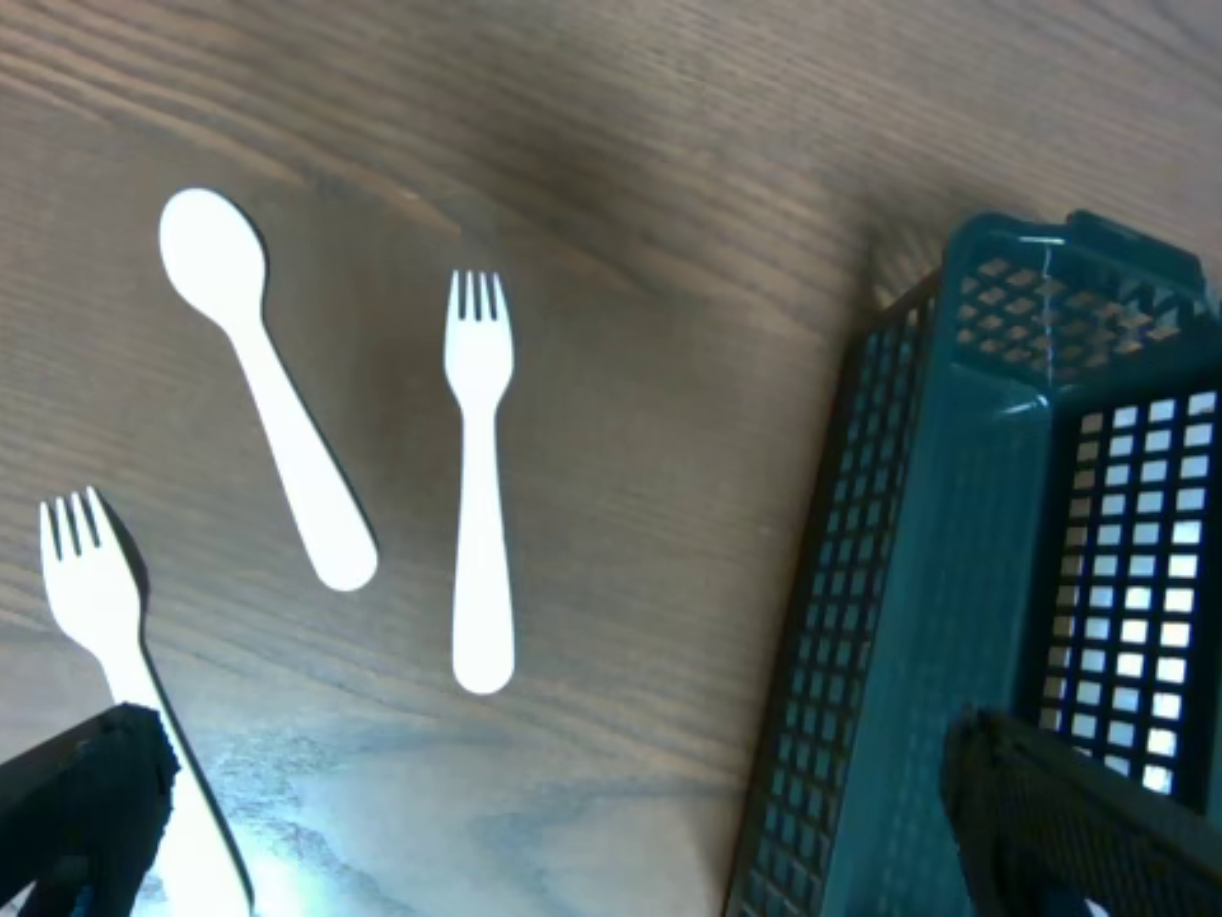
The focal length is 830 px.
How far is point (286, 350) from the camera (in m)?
0.31
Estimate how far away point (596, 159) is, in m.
0.34
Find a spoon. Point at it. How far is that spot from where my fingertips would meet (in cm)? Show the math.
Where the fingertips would meet: pixel (541, 753), depth ≈ 9.5 cm
Spoon: pixel (204, 230), depth ≈ 30.7 cm
Forward = object depth - fingertip depth = 30.7 - 9.5 = 21.2 cm
Right of the fingertips ≈ -12.8 cm
Down from the fingertips ≈ -11.9 cm
Straight-line distance = √(forward² + right² + down²) = √(21.2² + (-12.8)² + (-11.9)²) = 27.5 cm
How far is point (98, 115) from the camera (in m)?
0.31
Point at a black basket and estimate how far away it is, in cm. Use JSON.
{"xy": [1027, 574], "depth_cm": 34.8}
